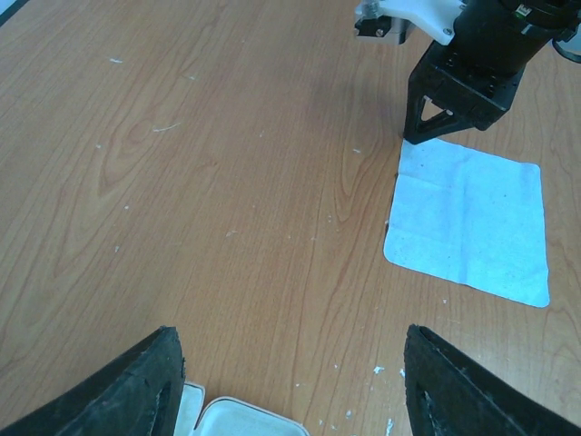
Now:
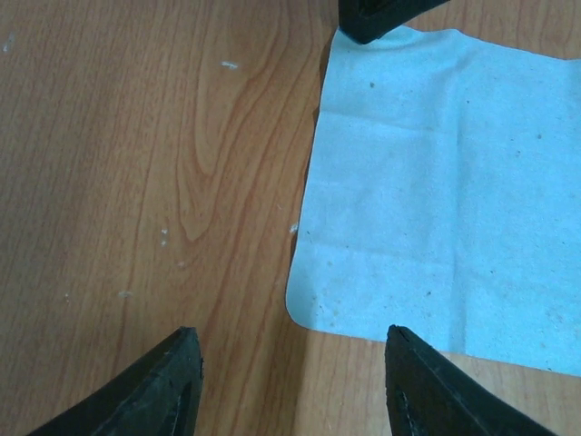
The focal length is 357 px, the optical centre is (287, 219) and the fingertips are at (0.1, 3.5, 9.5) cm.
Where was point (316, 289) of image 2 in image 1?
[396, 248]
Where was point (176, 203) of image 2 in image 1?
[334, 205]
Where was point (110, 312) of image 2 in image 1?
[307, 245]
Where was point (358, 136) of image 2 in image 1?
[416, 186]
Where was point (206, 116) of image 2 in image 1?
[346, 171]
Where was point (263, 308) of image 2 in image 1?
[373, 253]
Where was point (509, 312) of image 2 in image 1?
[488, 270]
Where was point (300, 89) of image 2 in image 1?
[388, 164]
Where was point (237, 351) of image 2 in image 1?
[362, 268]
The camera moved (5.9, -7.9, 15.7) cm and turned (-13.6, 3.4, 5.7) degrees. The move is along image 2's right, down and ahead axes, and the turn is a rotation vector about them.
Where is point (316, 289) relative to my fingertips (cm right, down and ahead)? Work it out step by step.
Match in image 1: (396, 248)
Lens distortion: small
Without the rotation = (396, 248) rotated by (13.6, -3.4, -5.7) degrees = (372, 153)
Parallax in y = 153 - 289 = -136 px
Pixels from centre = 153 - 219 = -66 px
Depth = (focal length · move down - pixels from centre · move ahead) / parallax = (357 · (-7.9) - (-66) · 15.7) / (-136) = (-2820.3 - (-1036.2)) / (-136) = -1784.1 / (-136) = 13.1 cm
Right of the camera = (x - centre x) · depth / focal length = (316 - 287) · 13.1 / 357 = 1.1 cm
Down from the camera = (y - centre y) · depth / focal length = (289 - 219) · 13.1 / 357 = 2.6 cm
Offset = (right, down, depth) - fingertips = (1.1, 2.6, 13.1) - (0.1, 3.5, 9.5) = (1.0, -0.9, 3.6) cm
If I closed now, would that point be between the fingertips? no
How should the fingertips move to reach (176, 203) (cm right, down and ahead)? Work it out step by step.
Match in image 1: (334, 205)
Lens distortion: small
Without the rotation = (334, 205) rotated by (13.6, -3.4, -5.7) degrees = (308, 114)
Parallax in x = 308 - 176 = 132 px
Pixels from centre = 308 - 287 = 21 px
Depth = (focal length · move right - pixels from centre · move ahead) / parallax = (357 · 5.9 - 21 · 15.7) / 132 = (2106.3 - 329.7) / 132 = 1776.6 / 132 = 13.5 cm
Right of the camera = (x - centre x) · depth / focal length = (176 - 287) · 13.5 / 357 = -4.2 cm
Down from the camera = (y - centre y) · depth / focal length = (203 - 219) · 13.5 / 357 = -0.6 cm
Offset = (right, down, depth) - fingertips = (-4.2, -0.6, 13.5) - (0.1, 3.5, 9.5) = (-4.3, -4.1, 4.0) cm
If I closed now, would that point be between the fingertips? no
